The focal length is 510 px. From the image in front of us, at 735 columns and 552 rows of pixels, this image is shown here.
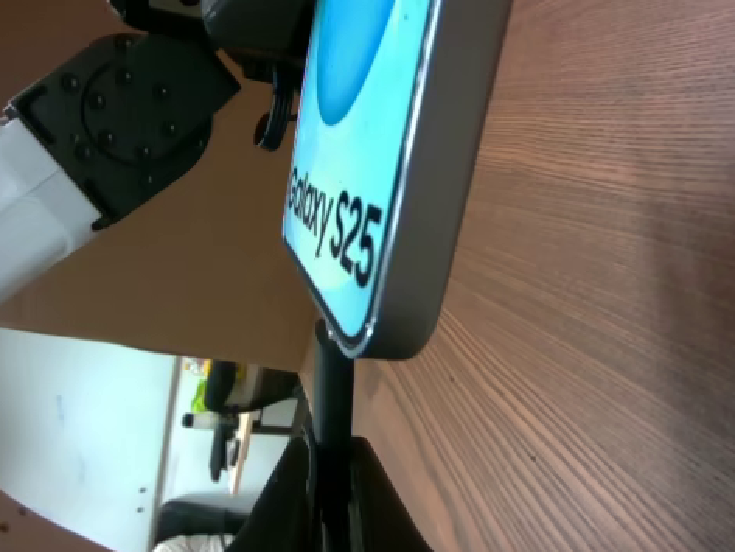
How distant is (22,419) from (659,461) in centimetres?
289.7

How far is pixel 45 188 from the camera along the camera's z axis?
19.0 centimetres

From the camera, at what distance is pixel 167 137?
19.1cm

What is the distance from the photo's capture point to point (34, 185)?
0.622ft

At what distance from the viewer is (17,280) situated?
20.5 centimetres

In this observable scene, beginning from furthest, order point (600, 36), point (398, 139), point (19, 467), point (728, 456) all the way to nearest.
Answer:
point (19, 467)
point (600, 36)
point (728, 456)
point (398, 139)

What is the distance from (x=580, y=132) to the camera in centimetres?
30.8

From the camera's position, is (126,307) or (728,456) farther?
(126,307)

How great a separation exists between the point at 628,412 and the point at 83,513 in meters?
3.046

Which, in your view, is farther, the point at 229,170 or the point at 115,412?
the point at 115,412

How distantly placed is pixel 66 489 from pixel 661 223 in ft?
9.947

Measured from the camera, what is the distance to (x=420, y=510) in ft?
1.375

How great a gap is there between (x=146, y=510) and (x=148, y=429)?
474 millimetres

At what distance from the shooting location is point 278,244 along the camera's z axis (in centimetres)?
79.6

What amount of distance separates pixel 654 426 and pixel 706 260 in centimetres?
7.6

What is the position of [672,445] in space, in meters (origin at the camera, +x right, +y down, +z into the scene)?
(0.129, 0.072, 0.223)

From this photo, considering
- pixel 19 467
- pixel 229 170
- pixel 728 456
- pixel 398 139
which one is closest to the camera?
pixel 398 139

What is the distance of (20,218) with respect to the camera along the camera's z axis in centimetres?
19.3

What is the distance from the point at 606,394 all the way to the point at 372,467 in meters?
0.219

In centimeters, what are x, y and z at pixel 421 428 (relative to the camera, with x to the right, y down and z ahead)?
(4.6, 13.1, 43.8)

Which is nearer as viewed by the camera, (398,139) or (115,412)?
(398,139)

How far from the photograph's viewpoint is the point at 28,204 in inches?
7.54

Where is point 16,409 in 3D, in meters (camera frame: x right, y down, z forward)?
(-1.735, 0.662, 2.360)
